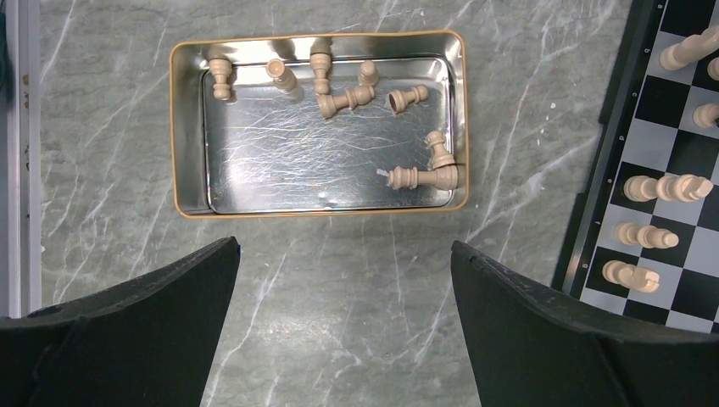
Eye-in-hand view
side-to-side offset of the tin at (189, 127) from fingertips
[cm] left by 11.6
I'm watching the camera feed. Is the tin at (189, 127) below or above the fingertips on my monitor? above
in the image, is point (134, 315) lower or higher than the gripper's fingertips lower
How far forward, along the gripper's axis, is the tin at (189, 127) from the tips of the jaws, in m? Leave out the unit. 0.127
